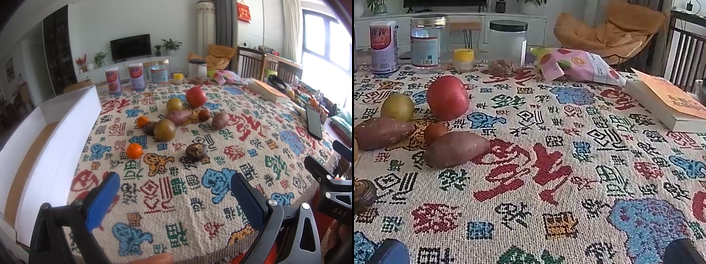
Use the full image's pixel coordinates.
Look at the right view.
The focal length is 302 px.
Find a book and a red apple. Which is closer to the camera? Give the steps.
Book: at (676, 105), depth ≈ 50.8 cm
Red apple: at (446, 96), depth ≈ 40.8 cm
Depths: 40.8 < 50.8
Closer: red apple
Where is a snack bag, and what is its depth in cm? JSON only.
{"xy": [574, 65], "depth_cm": 62.8}
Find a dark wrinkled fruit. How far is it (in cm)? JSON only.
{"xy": [357, 195], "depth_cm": 24.9}
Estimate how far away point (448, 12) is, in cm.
268.4
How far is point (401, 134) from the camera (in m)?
0.36
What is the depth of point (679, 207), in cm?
31.1
